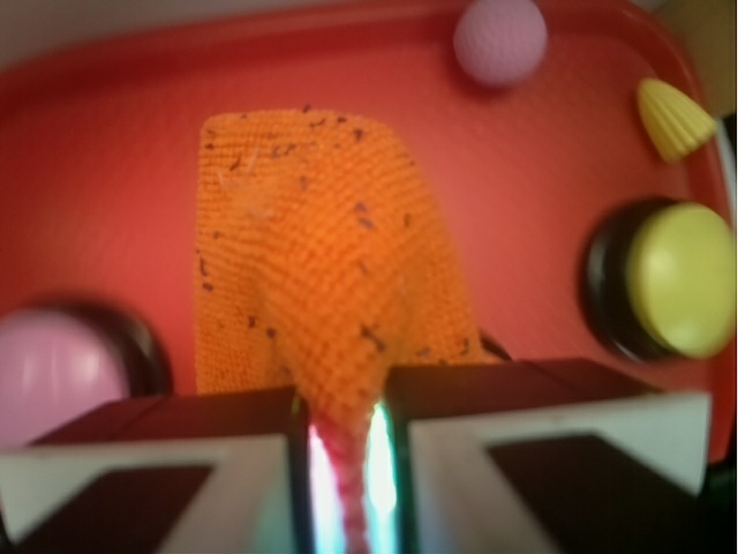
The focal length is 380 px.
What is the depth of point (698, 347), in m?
0.165
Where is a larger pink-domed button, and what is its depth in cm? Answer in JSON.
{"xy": [45, 368], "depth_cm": 14.1}
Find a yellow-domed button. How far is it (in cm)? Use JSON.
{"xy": [679, 277], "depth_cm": 16.2}
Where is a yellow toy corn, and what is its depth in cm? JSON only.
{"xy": [672, 117], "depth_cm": 17.8}
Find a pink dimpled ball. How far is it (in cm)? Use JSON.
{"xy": [501, 37], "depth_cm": 15.3}
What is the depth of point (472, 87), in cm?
18.7
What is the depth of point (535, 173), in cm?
18.9
